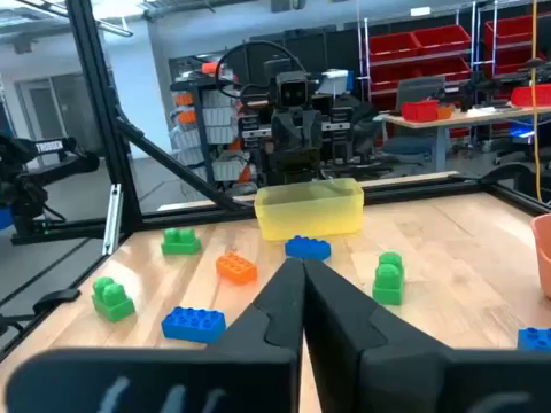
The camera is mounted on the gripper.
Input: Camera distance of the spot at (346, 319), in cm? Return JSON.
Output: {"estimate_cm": 6.8}
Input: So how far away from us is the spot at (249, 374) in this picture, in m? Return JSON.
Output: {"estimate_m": 0.035}
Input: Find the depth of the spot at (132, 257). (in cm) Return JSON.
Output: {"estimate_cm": 64.2}
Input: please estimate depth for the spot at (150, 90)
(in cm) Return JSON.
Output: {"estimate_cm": 475.4}
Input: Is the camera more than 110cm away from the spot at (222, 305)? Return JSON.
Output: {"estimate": false}
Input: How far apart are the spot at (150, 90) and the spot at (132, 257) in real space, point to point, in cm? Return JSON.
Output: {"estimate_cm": 461.5}
